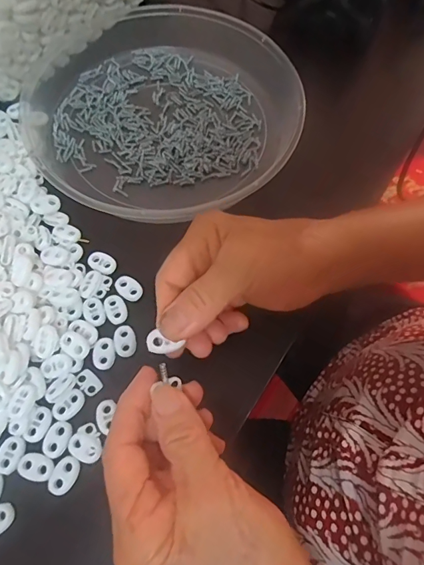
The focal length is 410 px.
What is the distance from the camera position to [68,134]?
0.367m

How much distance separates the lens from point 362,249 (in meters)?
0.258

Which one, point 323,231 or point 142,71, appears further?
point 142,71

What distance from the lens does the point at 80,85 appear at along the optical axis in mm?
390

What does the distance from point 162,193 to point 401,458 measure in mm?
265

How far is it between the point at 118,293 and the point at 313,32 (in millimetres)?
330

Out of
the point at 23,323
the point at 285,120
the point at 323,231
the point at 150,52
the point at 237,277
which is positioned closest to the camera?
the point at 237,277

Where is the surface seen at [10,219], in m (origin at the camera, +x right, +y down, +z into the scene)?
(-0.156, -0.049, 0.316)

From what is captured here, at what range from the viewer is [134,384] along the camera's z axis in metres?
0.222

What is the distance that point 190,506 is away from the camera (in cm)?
17.9

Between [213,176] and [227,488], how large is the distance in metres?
0.251

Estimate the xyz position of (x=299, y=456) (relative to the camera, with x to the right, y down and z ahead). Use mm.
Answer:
(80, 157, 374)

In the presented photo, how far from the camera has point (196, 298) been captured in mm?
230

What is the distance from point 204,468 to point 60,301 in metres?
0.169

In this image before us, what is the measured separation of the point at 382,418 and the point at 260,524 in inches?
6.61

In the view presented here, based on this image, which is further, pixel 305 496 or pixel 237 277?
pixel 305 496

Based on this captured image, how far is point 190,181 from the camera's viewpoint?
0.350 metres

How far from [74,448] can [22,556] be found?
20.3cm

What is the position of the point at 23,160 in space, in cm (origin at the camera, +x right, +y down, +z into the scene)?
(-15.9, -10.3, 34.4)

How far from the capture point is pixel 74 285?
30.5cm

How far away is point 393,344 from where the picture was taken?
0.359 metres

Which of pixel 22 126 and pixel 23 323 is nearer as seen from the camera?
pixel 23 323

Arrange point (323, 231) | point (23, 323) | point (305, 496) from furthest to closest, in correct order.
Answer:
point (305, 496), point (23, 323), point (323, 231)
